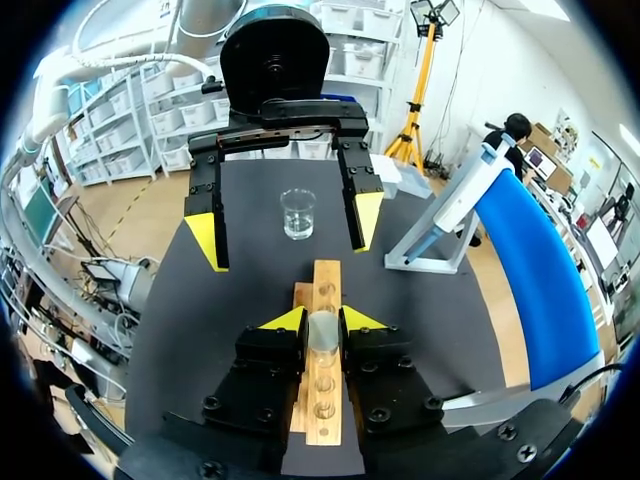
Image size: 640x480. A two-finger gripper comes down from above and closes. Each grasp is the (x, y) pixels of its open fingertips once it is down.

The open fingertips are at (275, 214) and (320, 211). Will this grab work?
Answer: Yes

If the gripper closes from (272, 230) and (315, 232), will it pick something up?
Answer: No

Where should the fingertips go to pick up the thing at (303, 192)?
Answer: [[276, 213], [320, 211]]

